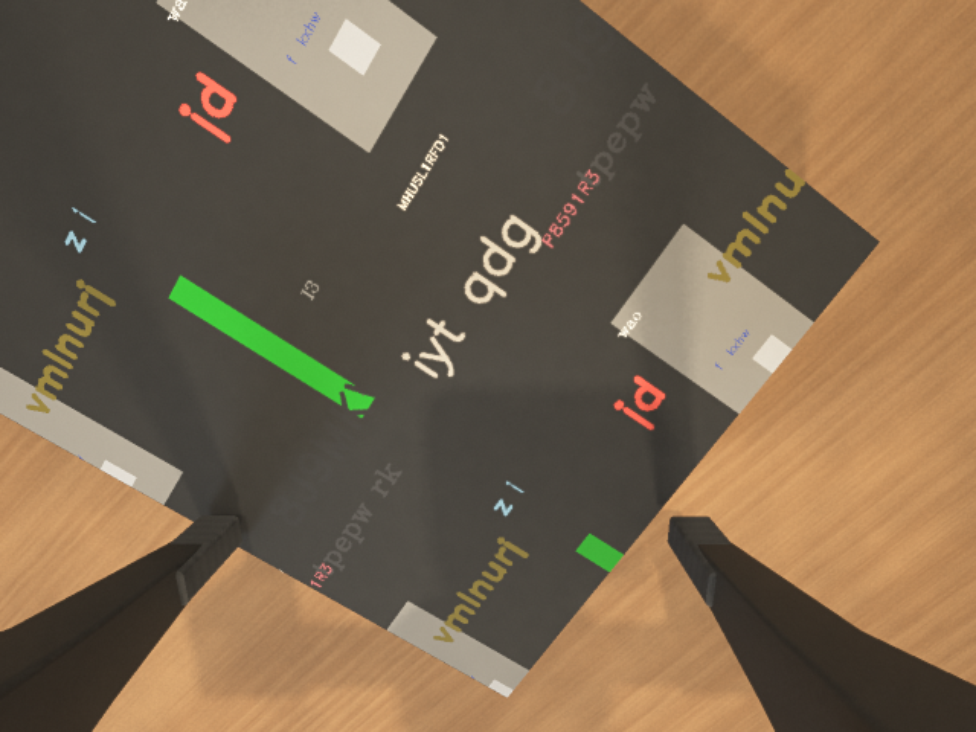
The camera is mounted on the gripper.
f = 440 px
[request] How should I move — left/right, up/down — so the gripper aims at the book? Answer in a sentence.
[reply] Relative to where the gripper currently aims, the book lies 13 millimeters to the left and 59 millimeters up.
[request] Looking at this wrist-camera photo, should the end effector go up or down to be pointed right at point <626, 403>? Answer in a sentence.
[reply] Going by the hand-eye camera, the hand must shift toward point <626, 403> up.
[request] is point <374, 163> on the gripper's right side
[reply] no
